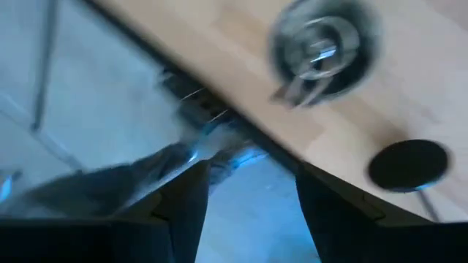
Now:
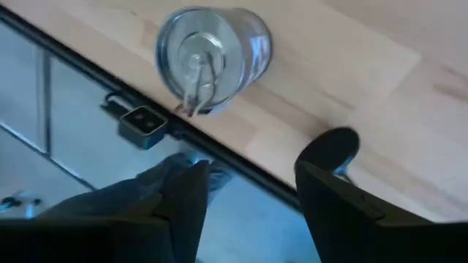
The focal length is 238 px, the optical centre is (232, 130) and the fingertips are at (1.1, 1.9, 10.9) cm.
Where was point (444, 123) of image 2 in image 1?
out of view
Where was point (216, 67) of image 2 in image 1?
[340, 58]
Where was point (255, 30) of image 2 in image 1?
[377, 26]
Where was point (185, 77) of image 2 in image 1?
[301, 63]
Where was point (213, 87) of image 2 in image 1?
[332, 79]
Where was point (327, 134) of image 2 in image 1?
[404, 146]
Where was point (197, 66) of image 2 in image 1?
[318, 54]
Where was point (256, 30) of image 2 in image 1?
[377, 26]
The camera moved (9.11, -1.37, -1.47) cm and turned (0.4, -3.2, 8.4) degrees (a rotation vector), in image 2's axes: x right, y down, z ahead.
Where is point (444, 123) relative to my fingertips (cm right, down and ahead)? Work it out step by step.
Match in image 1: out of view, so can't triangulate
Depth by eye ≈ 21.3 cm
Right of the camera ≈ 19.2 cm
Down from the camera ≈ -0.6 cm
From the fingertips = (right, down, depth) - fingertips = (19.2, -0.6, 21.3) - (1.1, 1.9, 10.9) = (18.1, -2.5, 10.4) cm
If I closed now, would that point be between the fingertips? no
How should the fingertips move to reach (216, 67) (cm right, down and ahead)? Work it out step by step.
Match in image 1: (340, 58)
Lens distortion: small
With the camera's turn undone = (340, 58) rotated by (-0.4, 3.2, -8.4) degrees = (344, 42)
Shift in x = 344 - 216 = 128 px
Pixels from centre = 344 - 232 = 112 px
Depth = (focal length · move right - pixels from centre · move ahead) / shift = (238 · 9.11 - 112 · (-1.47)) / 128 = (2168.18 - (-164.64)) / 128 = 2332.82 / 128 = 18.2 cm
Right of the camera = (x - centre x) · depth / focal length = (216 - 232) · 18.2 / 238 = -1.2 cm
Down from the camera = (y - centre y) · depth / focal length = (67 - 130) · 18.2 / 238 = -4.8 cm
From the fingertips = (right, down, depth) - fingertips = (-1.2, -4.8, 18.2) - (1.1, 1.9, 10.9) = (-2.3, -6.7, 7.3) cm
If I closed now, would that point be between the fingertips? no
